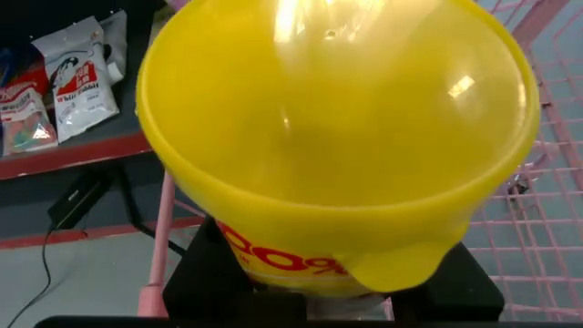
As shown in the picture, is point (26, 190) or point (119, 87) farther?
point (26, 190)

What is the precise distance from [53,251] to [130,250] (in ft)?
1.100

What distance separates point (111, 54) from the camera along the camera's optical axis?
57.9cm

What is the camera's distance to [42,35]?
673mm

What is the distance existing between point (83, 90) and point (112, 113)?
0.073 m

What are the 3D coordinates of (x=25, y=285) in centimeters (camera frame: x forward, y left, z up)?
(107.0, 93.4, -42.2)

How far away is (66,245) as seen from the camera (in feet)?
3.506

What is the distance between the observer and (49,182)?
105.5 cm

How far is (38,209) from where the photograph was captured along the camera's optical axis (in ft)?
3.383

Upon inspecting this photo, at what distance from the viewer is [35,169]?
1.995ft

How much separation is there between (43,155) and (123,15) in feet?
1.062

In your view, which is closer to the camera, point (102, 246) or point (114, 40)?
point (114, 40)

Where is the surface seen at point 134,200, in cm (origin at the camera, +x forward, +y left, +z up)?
(95.7, 49.4, -11.0)

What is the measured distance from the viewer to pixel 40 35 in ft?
2.214

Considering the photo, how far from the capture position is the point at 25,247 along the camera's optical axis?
1.096 meters

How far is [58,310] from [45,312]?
0.041 meters

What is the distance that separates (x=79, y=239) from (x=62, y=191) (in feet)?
0.581

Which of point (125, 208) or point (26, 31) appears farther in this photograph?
point (125, 208)

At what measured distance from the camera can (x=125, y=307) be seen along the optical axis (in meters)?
0.944

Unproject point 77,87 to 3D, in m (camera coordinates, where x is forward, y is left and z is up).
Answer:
(0.554, 0.392, 0.147)

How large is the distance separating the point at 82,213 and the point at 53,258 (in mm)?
242
